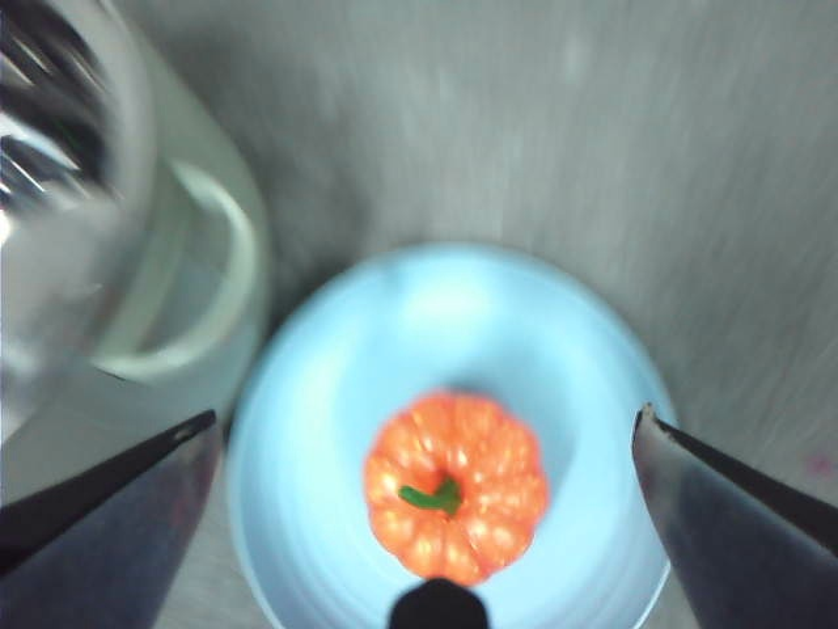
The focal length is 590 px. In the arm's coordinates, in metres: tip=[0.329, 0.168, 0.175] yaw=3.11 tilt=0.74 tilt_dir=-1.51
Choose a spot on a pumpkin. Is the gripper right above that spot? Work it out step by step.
Pumpkin: at (455, 486)
Going straight down, the gripper lands at: (447, 475)
Offset right in the picture: about 0.002 m
Offset up in the picture: about -0.004 m
Picture right, in the arm's axes = (cos(yaw), sin(yaw)) = (cos(3.11), sin(3.11)) = (-1.000, 0.032)
Picture up, in the arm's axes = (-sin(yaw), cos(yaw)) = (-0.032, -1.000)
Move = offset right * picture right + offset up * picture up = 0.002 * (-1.000, 0.032) + (-0.004) * (-0.032, -1.000) = (-0.002, 0.004) m
Goal = tip + move = (0.329, 0.168) + (-0.002, 0.004) = (0.327, 0.172) m
Distance to move = sqrt((-0.002)^2 + 0.004^2) = 0.004 m
Lined up (within 0.02 m)? 0.004 < 0.02, so yes
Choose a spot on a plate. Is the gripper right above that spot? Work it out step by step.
Plate: at (419, 316)
Going straight down, the gripper lands at: (447, 475)
Offset right in the picture: about -0.017 m
Offset up in the picture: about 0.086 m
Picture right, in the arm's axes = (cos(yaw), sin(yaw)) = (cos(3.11), sin(3.11)) = (-1.000, 0.032)
Picture up, in the arm's axes = (-sin(yaw), cos(yaw)) = (-0.032, -1.000)
Move = offset right * picture right + offset up * picture up = -0.017 * (-1.000, 0.032) + 0.086 * (-0.032, -1.000) = (0.014, -0.087) m
Goal = tip + move = (0.329, 0.168) + (0.014, -0.087) = (0.343, 0.081) m
Distance to move = sqrt(0.014^2 + (-0.087)^2) = 0.088 m
Lined up (within 0.02 m)? 0.088 >= 0.02, so no
